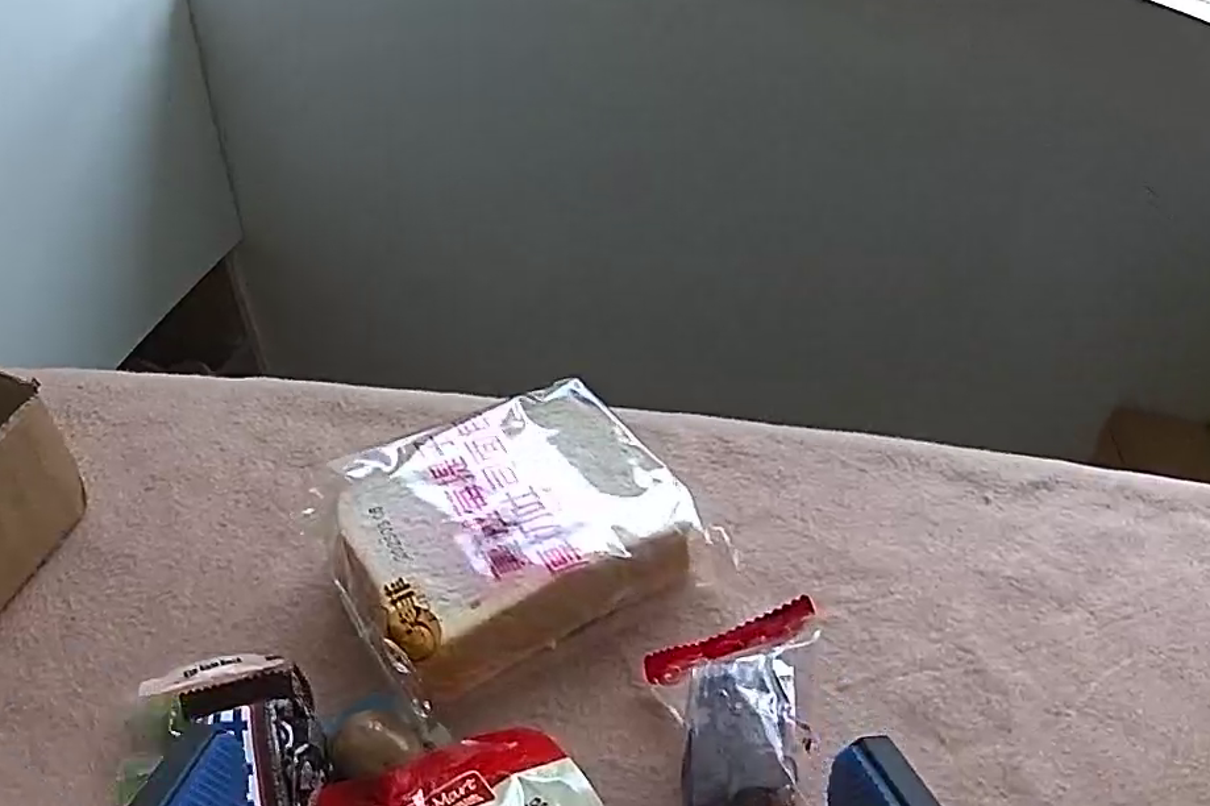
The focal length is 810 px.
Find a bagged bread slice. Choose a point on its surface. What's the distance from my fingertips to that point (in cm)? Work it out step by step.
Where the fingertips would meet: at (537, 742), depth ≈ 12.9 cm
Bagged bread slice: at (494, 534), depth ≈ 24.9 cm
Ahead = object depth - fingertip depth = 24.9 - 12.9 = 12.0 cm
Right of the fingertips ≈ -1.2 cm
Down from the fingertips ≈ -3.2 cm
Total distance = √(ahead² + right² + down²) = √(12.0² + (-1.2)² + (-3.2)²) = 12.5 cm
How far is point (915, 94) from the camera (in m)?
0.56
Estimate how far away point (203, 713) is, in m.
0.24
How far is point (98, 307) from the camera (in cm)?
62.0
